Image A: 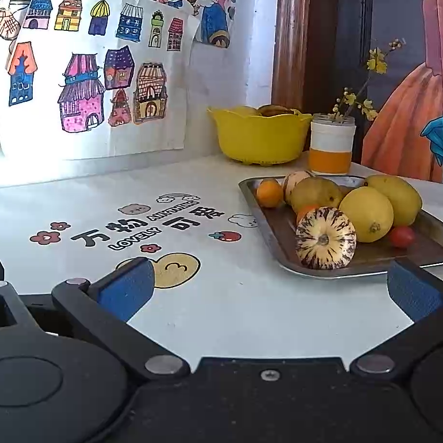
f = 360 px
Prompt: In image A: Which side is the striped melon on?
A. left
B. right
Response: B

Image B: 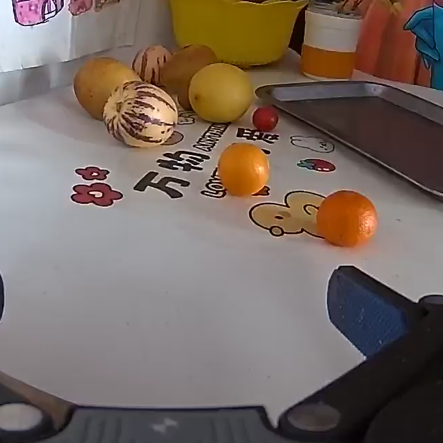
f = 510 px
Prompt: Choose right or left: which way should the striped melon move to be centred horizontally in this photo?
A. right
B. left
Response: A

